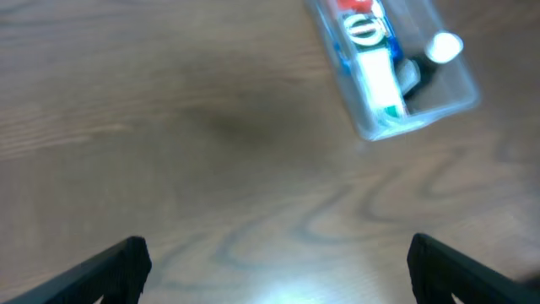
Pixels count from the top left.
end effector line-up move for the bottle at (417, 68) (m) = right by 0.20, up by 0.01
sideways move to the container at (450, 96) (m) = right by 0.24
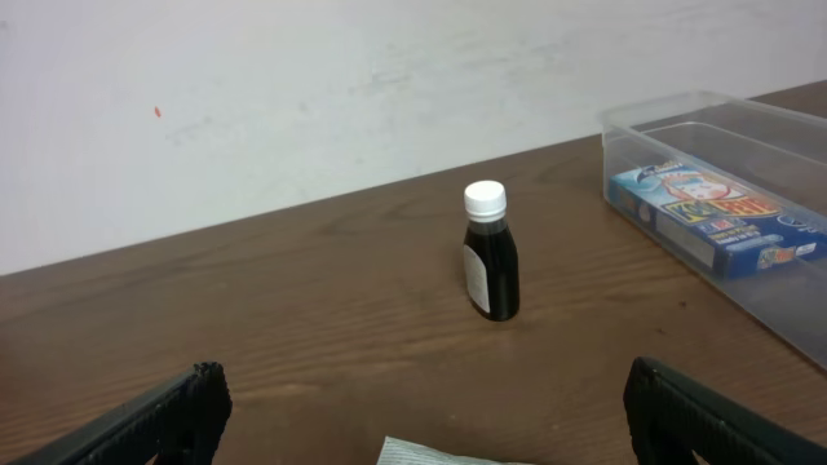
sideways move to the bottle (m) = right by 0.06
